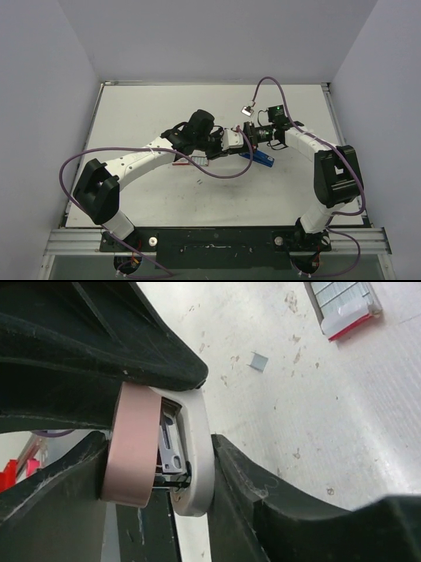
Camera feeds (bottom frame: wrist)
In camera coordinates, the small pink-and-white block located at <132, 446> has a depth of 11 cm.
